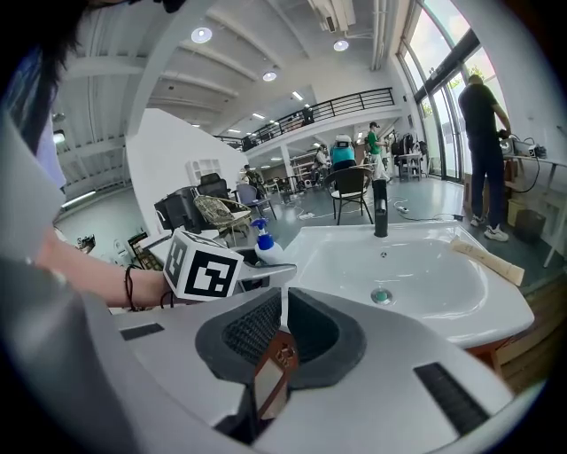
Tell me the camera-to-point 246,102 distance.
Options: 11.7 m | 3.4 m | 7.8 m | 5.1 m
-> 5.1 m
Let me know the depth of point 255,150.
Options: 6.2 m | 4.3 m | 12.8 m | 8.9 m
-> 6.2 m
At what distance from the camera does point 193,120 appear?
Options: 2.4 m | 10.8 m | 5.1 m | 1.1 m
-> 5.1 m
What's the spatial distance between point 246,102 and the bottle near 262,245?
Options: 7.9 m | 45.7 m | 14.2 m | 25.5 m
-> 7.9 m
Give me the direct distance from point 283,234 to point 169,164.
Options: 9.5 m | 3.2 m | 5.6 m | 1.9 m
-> 3.2 m
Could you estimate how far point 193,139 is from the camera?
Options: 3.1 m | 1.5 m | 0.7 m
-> 3.1 m
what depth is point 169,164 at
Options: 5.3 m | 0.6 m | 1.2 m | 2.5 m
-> 2.5 m
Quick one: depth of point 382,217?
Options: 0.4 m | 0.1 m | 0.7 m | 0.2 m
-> 0.4 m
